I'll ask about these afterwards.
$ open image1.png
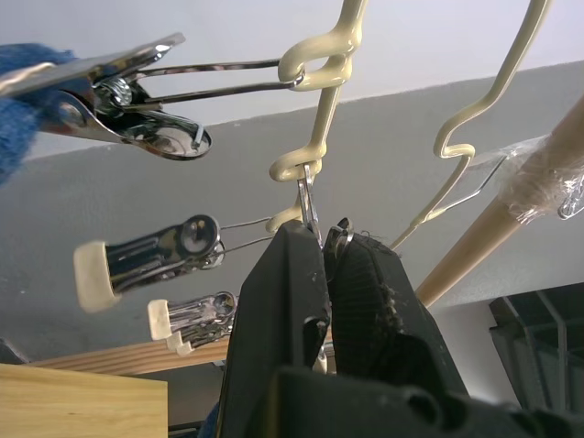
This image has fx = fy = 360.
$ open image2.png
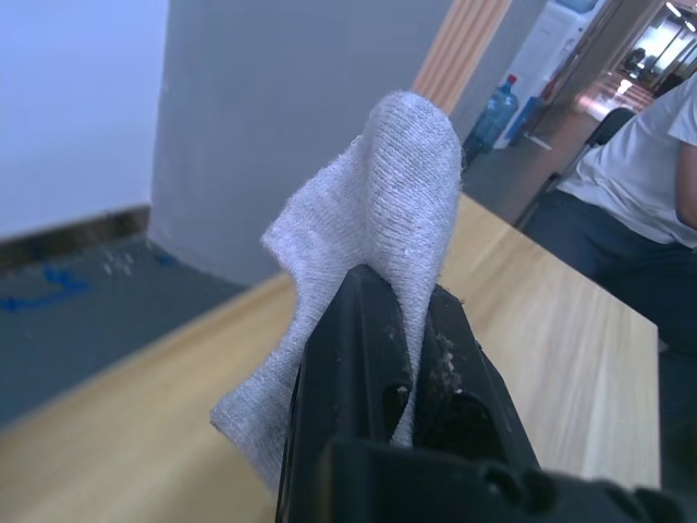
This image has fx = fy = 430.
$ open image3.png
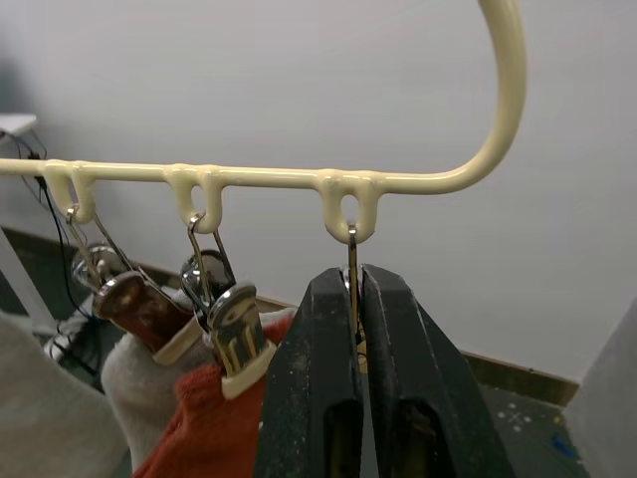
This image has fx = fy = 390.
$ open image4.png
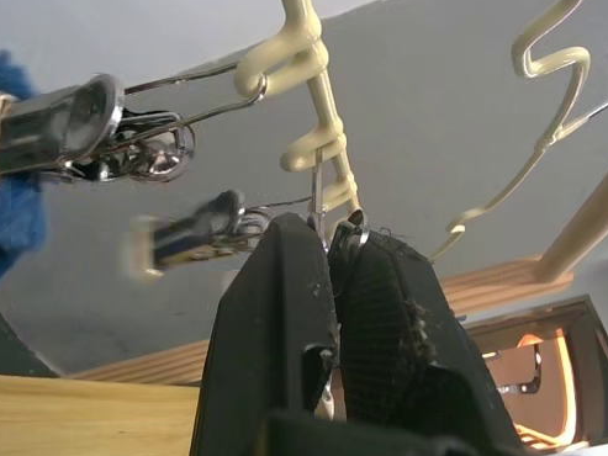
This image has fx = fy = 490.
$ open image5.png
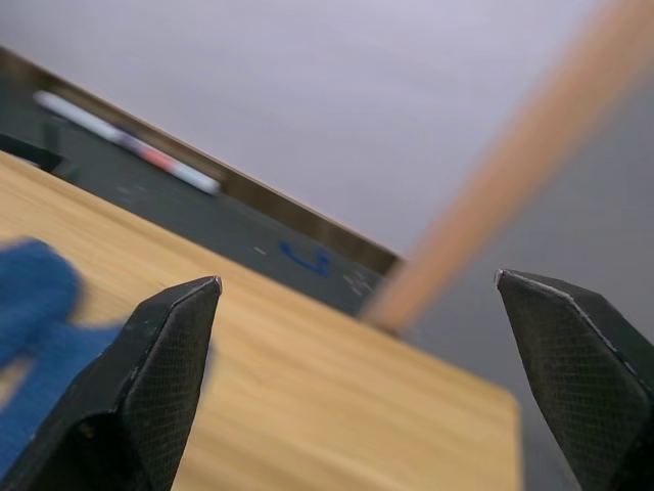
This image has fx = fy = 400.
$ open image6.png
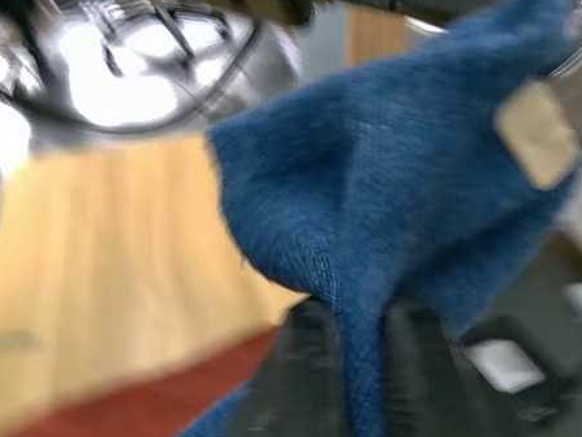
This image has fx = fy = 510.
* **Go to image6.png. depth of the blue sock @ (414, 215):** 92mm
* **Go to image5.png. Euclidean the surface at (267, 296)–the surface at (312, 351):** 52mm
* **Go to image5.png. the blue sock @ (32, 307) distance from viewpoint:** 232mm
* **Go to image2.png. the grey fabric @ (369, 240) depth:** 85mm
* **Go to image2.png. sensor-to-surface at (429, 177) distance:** 82mm
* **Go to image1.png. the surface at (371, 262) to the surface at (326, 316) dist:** 20mm
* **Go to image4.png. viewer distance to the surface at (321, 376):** 64mm
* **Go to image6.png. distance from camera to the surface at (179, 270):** 370mm
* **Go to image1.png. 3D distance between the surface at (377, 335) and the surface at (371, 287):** 10mm
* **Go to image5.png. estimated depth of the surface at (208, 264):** 296mm
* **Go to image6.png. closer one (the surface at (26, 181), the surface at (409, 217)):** the surface at (409, 217)
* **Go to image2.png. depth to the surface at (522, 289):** 377mm
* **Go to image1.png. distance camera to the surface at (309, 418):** 45mm
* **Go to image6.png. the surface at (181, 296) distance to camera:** 350mm
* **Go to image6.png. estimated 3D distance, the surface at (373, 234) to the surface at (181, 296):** 282mm
